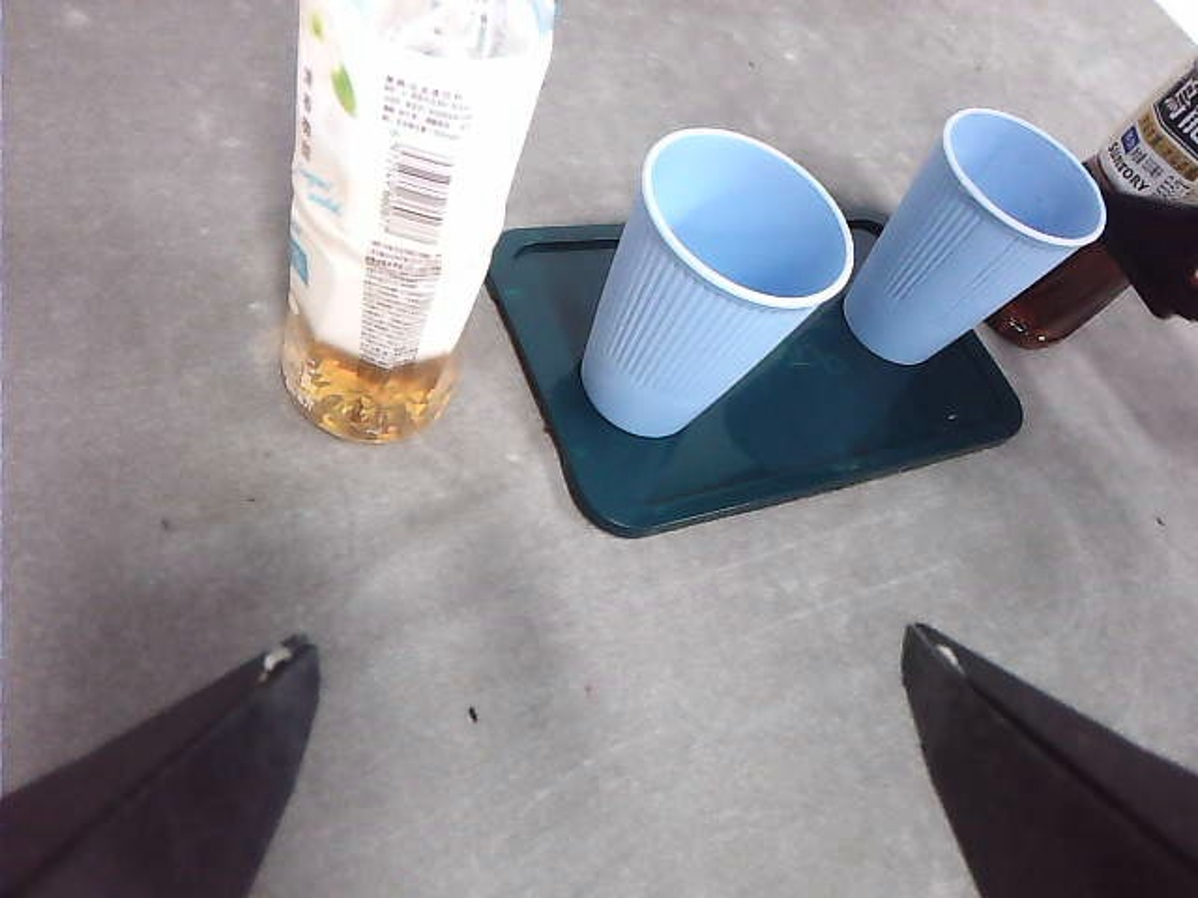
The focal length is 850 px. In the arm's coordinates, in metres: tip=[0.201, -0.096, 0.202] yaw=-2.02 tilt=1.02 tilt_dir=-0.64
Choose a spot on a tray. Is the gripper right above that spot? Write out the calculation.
Tray: pixel (787, 451)
Going straight down, the gripper lands at: (447, 880)
Gap right in the picture: about 0.135 m
Gap up in the picture: about 0.185 m
Picture right, in the arm's axes = (cos(yaw), sin(yaw)) = (cos(-2.02), sin(-2.02)) = (-0.434, -0.901)
Picture up, in the arm's axes = (-sin(yaw), cos(yaw)) = (0.901, -0.434)
Move = gap right * picture right + gap up * picture up = 0.135 * (-0.434, -0.901) + 0.185 * (0.901, -0.434) = (0.108, -0.202) m
Target = tip + move = (0.201, -0.096) + (0.108, -0.202) = (0.309, -0.298) m
Distance to move = sqrt(0.108^2 + (-0.202)^2) = 0.229 m
Lined up (within 0.02 m)? 0.229 >= 0.02, so no
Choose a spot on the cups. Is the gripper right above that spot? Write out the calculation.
Cups: pixel (712, 281)
Going straight down, the gripper lands at: (447, 880)
Gap right in the picture: about 0.052 m
Gap up in the picture: about 0.163 m
Picture right, in the arm's axes = (cos(yaw), sin(yaw)) = (cos(-2.02), sin(-2.02)) = (-0.434, -0.901)
Picture up, in the arm's axes = (-sin(yaw), cos(yaw)) = (0.901, -0.434)
Move = gap right * picture right + gap up * picture up = 0.052 * (-0.434, -0.901) + 0.163 * (0.901, -0.434) = (0.124, -0.118) m
Target = tip + move = (0.201, -0.096) + (0.124, -0.118) = (0.325, -0.214) m
Distance to move = sqrt(0.124^2 + (-0.118)^2) = 0.171 m
Lined up (within 0.02 m)? 0.171 >= 0.02, so no
